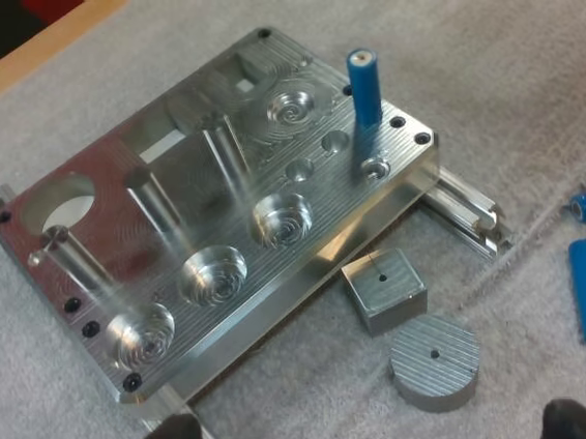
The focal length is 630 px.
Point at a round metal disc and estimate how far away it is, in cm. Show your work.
Pixel: (433, 352)
Edge pixels: (425, 409), (443, 318)
Apparent size = sqrt((443 - 425)**2 + (409 - 318)**2) = 93 px
True size ~ 5.2 cm
Depth = focal length * true size / apparent size = 630 * 5.2 / 93 = 35.2 cm
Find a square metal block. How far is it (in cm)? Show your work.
Pixel: (389, 292)
Edge pixels: (355, 303), (417, 273)
Apparent size = sqrt((417 - 355)**2 + (303 - 273)**2) = 69 px
True size ~ 4.1 cm
Depth = focal length * true size / apparent size = 630 * 4.1 / 69 = 37.4 cm
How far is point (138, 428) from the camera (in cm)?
38.6
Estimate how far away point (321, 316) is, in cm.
40.7
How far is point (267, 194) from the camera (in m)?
0.393
